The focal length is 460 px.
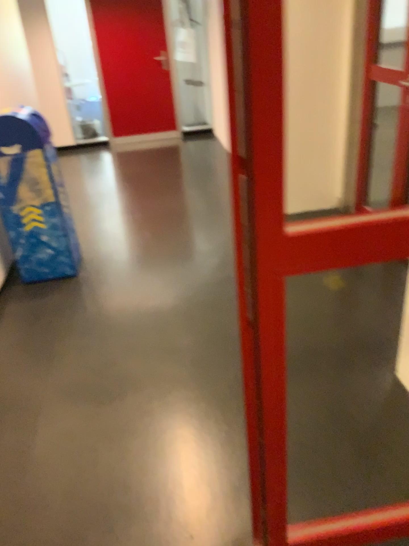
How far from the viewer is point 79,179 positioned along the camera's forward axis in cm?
498

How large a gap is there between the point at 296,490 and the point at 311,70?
2.83 meters

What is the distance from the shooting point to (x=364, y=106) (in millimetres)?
3078

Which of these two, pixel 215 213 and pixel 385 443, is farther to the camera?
pixel 215 213

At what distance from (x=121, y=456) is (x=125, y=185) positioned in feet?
11.3

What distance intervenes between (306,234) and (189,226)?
2868 mm

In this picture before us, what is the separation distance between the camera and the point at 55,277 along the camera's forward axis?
3119 millimetres

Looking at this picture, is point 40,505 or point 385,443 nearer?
point 40,505

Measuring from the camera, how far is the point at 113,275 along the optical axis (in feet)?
10.2

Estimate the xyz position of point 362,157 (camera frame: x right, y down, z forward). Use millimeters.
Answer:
(1112, -765, 3223)

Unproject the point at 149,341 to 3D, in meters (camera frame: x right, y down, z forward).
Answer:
(-0.29, 0.39, 2.44)

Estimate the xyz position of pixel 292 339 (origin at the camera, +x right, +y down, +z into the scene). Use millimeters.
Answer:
(457, 373, 2381)

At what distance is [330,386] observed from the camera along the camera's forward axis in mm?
2066

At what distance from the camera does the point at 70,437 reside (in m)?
1.90

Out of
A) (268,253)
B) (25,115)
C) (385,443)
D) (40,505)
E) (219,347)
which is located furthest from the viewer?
(25,115)

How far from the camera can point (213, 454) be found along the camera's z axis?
1.76 meters

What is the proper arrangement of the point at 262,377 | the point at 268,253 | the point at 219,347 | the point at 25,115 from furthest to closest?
the point at 25,115
the point at 219,347
the point at 262,377
the point at 268,253

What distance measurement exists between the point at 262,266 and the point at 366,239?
21cm

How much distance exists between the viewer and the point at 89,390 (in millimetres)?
2146

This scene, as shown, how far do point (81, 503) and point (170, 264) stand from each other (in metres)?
1.78

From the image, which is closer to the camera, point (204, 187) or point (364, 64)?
point (364, 64)

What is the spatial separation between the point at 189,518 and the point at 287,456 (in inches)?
17.2

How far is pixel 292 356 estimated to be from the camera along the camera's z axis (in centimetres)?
225
